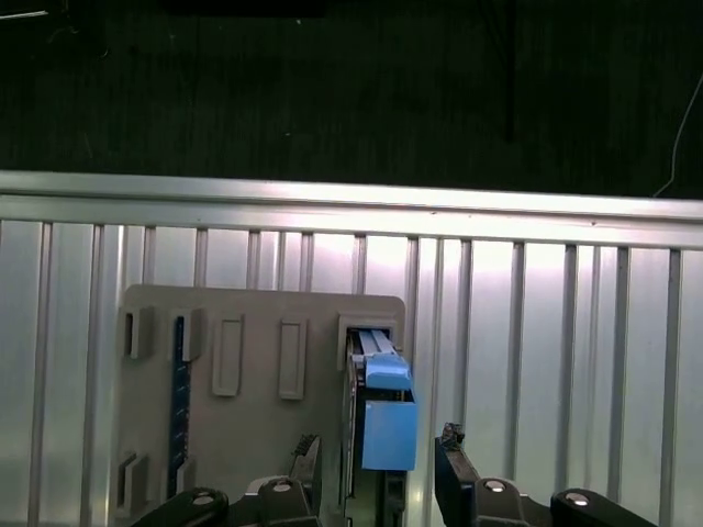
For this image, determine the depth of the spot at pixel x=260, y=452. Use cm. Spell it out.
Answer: thirty-one centimetres
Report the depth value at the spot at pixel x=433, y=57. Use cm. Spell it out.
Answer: one hundred fourteen centimetres
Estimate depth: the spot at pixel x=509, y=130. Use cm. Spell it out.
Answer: one hundred fourteen centimetres
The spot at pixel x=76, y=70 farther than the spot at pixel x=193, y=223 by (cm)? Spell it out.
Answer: eighty-two centimetres
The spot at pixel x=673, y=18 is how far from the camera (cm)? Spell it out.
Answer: one hundred fifteen centimetres
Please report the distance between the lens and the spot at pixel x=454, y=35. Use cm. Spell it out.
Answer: one hundred fourteen centimetres
